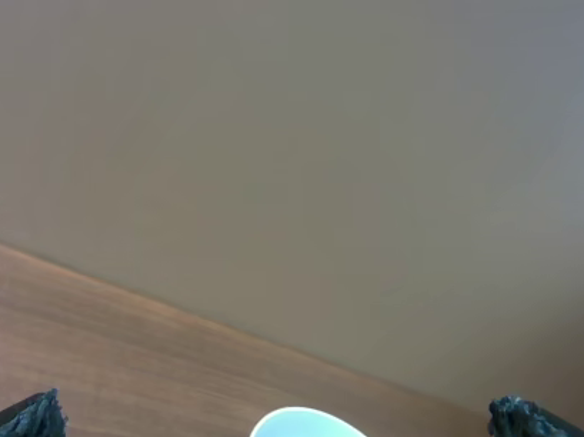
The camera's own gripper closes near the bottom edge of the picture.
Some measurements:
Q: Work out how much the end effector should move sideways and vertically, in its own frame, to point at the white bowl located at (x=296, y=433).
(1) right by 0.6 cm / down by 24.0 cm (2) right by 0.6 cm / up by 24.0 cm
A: (1) right by 0.6 cm / down by 24.0 cm
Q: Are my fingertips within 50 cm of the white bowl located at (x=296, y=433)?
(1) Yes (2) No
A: (1) Yes
